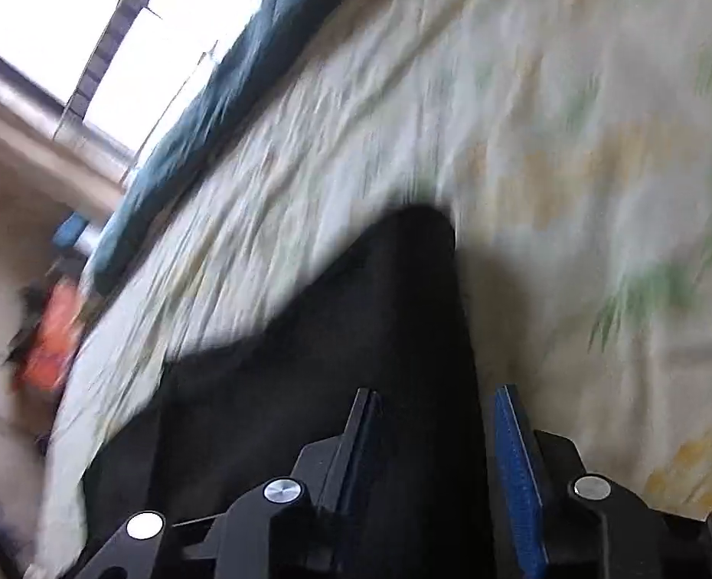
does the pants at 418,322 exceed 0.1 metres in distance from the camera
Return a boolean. True
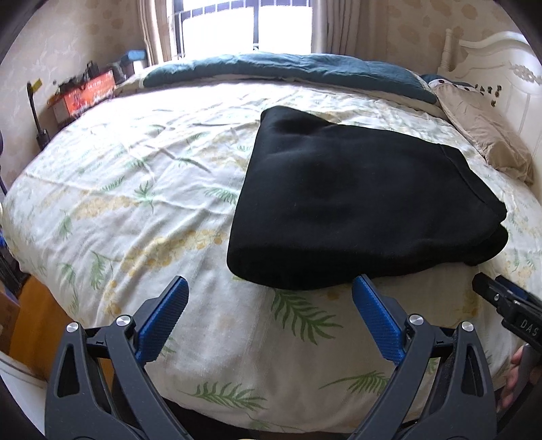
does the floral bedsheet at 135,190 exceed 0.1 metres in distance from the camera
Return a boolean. True
